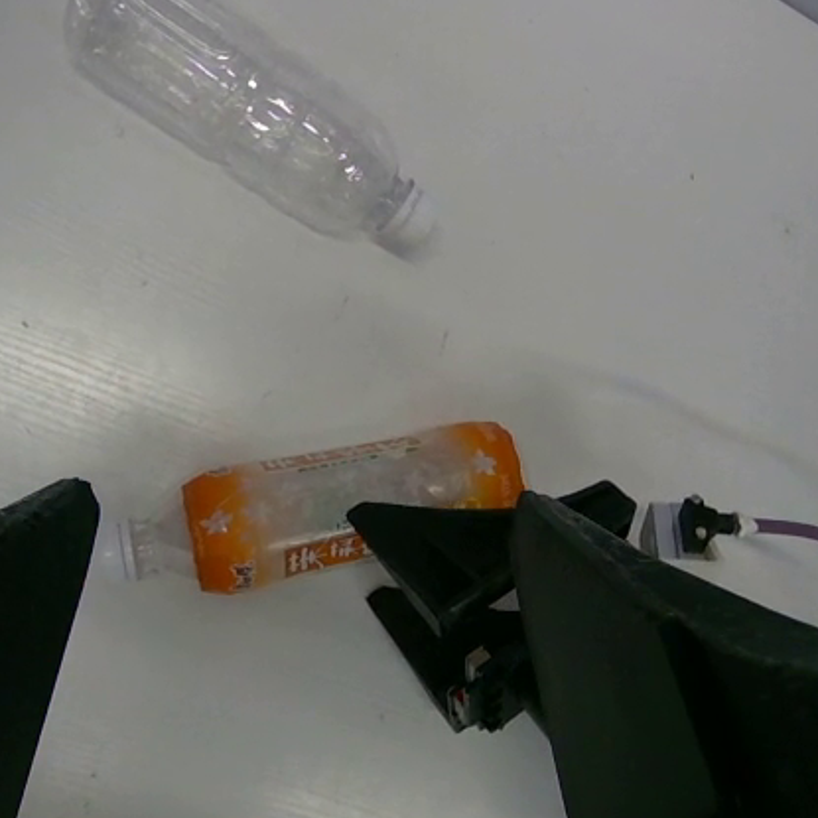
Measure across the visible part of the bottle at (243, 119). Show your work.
True size ≈ 7.5 cm
Endpoints: (213, 160), (292, 54)
Apparent size = √((292 − 213)² + (160 − 54)²) = 132 px
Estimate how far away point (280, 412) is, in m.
0.43
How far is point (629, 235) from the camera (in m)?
0.48
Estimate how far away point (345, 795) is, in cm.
43.5
